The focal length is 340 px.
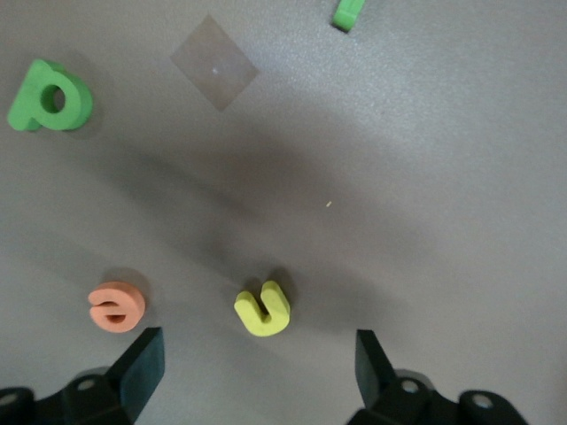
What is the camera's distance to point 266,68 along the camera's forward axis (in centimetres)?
14.1

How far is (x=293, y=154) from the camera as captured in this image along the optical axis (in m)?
0.15

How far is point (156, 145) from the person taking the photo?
0.498 ft

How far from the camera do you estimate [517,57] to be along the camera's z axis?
135 mm

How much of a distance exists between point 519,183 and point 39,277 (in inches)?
9.27

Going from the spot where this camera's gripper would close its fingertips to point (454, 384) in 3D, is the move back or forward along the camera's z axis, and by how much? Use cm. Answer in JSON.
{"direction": "forward", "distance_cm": 1.9}

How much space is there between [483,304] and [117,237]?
0.18 m

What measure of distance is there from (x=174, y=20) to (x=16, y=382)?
214mm

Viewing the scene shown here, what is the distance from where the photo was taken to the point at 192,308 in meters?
0.18

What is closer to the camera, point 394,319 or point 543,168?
point 543,168

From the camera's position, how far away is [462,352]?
17.7cm

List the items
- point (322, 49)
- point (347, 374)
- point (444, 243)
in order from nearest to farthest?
point (322, 49) < point (444, 243) < point (347, 374)

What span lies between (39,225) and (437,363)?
214mm

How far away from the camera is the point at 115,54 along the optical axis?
0.14 meters

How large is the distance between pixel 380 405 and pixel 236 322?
0.319ft

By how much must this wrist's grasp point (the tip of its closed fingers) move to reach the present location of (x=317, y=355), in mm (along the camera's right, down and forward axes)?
(28, 15, 17)

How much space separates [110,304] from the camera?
0.561 feet

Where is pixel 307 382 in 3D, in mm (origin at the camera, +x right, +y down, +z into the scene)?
(12, 93, 187)

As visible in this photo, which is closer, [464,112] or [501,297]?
[464,112]

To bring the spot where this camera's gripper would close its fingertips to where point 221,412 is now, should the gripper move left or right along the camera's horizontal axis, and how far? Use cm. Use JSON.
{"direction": "left", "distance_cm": 2.6}

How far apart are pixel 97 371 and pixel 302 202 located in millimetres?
142

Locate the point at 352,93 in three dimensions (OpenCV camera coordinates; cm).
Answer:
(2.8, -5.0, 14.2)

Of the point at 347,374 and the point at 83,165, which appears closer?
the point at 83,165

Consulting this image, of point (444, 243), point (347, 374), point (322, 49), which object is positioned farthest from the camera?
point (347, 374)

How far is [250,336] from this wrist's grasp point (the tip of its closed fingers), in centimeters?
1.8

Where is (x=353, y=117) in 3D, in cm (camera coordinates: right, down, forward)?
(2.8, -4.1, 14.5)

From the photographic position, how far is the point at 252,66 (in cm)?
14.1
